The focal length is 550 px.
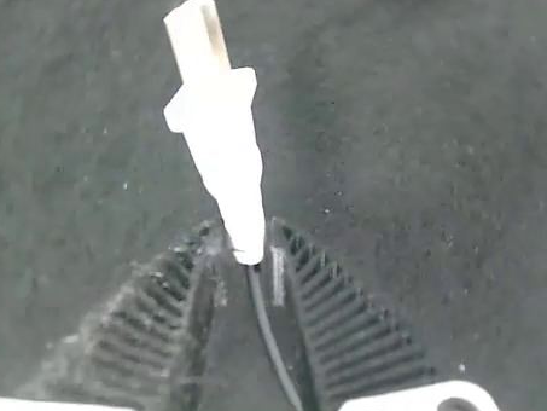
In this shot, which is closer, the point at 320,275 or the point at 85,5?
the point at 320,275

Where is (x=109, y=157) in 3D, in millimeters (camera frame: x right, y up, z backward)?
(-45, 13, -150)

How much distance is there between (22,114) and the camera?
14.4 cm

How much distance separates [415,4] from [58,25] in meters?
0.104

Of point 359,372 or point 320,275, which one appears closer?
point 359,372

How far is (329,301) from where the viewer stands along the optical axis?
10.1 cm

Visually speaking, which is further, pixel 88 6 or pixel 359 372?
pixel 88 6

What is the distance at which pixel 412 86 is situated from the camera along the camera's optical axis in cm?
16.8

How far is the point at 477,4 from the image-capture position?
16.9 centimetres

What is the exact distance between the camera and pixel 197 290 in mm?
105

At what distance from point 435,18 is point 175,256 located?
112 millimetres

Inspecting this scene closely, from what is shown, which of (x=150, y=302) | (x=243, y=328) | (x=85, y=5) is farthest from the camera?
(x=243, y=328)

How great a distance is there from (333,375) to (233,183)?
4.7 cm

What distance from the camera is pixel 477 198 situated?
17.8 centimetres

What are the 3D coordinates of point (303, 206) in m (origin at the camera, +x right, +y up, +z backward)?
(0.009, 0.000, -0.165)

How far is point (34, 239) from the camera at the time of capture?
149 millimetres

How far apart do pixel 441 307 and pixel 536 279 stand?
3.6 centimetres

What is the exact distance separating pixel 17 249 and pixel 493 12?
15.8cm

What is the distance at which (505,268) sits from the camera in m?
0.183

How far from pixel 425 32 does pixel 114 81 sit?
3.72 inches

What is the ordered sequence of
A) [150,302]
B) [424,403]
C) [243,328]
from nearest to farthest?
[424,403] → [150,302] → [243,328]

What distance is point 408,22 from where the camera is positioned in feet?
0.540

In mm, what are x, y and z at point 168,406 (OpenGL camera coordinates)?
(-15, -29, -83)
